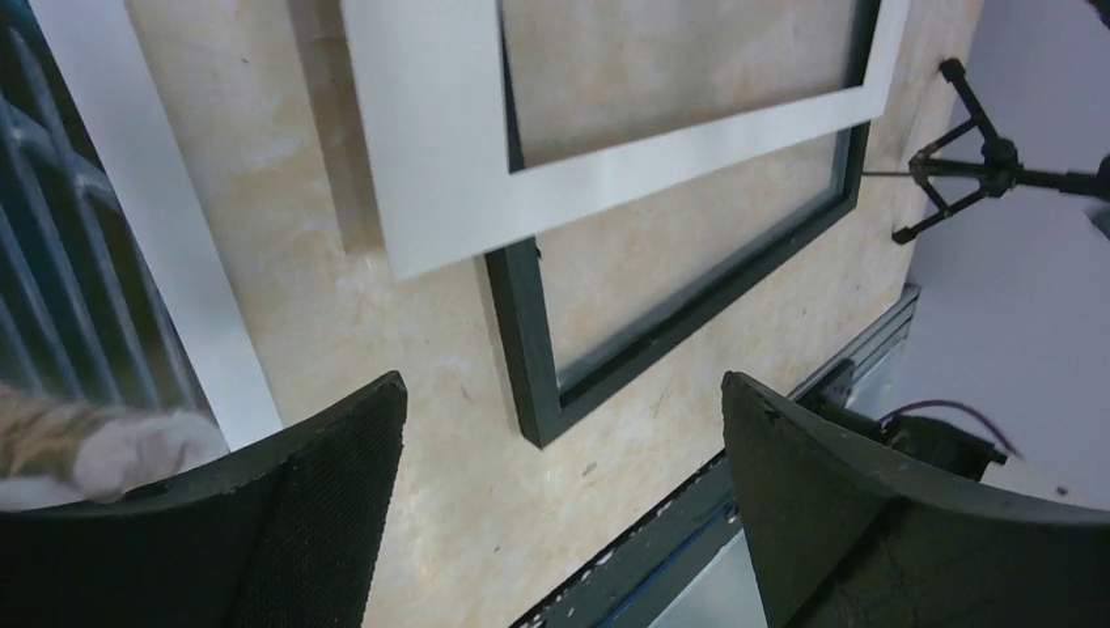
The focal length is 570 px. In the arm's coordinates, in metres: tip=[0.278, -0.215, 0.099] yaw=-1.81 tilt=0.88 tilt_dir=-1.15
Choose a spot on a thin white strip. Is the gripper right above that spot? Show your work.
Thin white strip: at (136, 162)
Going straight down, the gripper lands at: (404, 305)
Gap right in the picture ~ -0.069 m
Gap up in the picture ~ 0.056 m
Picture right, in the arm's axes = (cos(yaw), sin(yaw)) = (cos(-1.81), sin(-1.81)) = (-0.237, -0.972)
Picture up, in the arm's axes = (-sin(yaw), cos(yaw)) = (0.972, -0.237)
Move = gap right * picture right + gap up * picture up = -0.069 * (-0.237, -0.972) + 0.056 * (0.972, -0.237) = (0.071, 0.054) m
Target = tip + move = (0.278, -0.215) + (0.071, 0.054) = (0.349, -0.161) m
Distance to move = sqrt(0.071**2 + 0.054**2) = 0.089 m
Lined up (within 0.02 m)? 0.089 >= 0.02, so no
